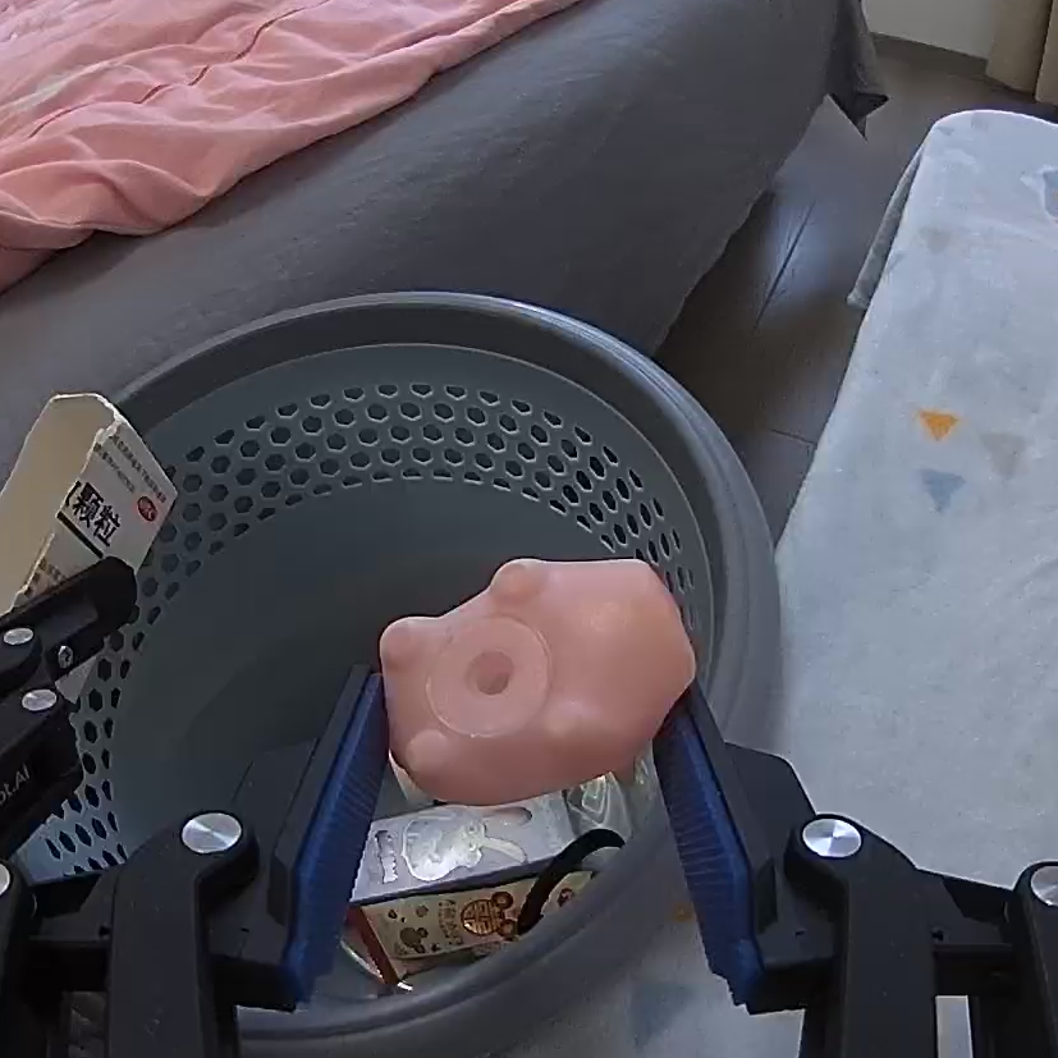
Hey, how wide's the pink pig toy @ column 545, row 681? 1.7 in
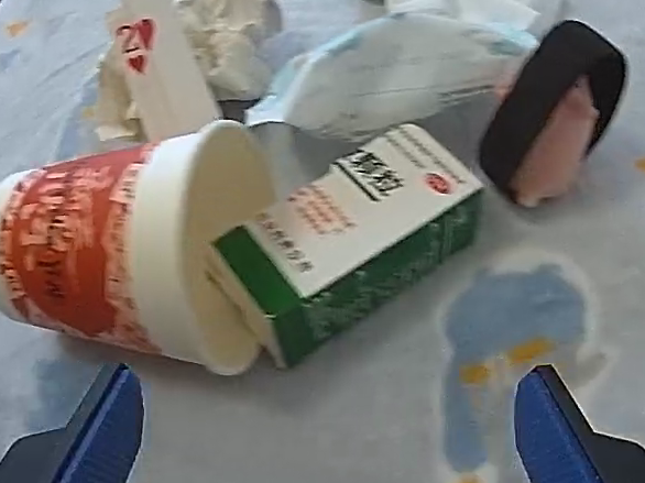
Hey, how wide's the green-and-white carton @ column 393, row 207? 1.7 in
